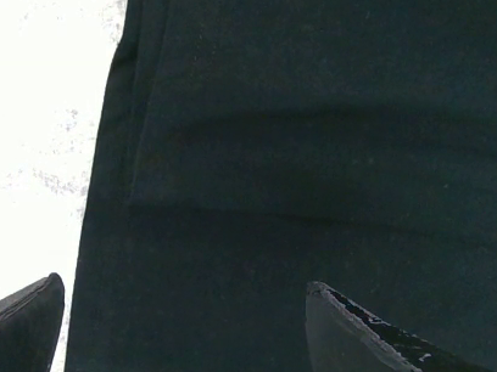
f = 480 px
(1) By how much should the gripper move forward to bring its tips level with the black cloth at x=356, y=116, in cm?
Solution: In the gripper's forward direction, the gap from the tips to the black cloth at x=356, y=116 measures 10.0 centimeters.
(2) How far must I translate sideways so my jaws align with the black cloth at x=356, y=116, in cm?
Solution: The lateral move that lines the hand up with the black cloth at x=356, y=116 is 7.5 centimeters to the right.
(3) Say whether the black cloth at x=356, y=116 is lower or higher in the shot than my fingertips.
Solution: The black cloth at x=356, y=116 is higher in the shot.
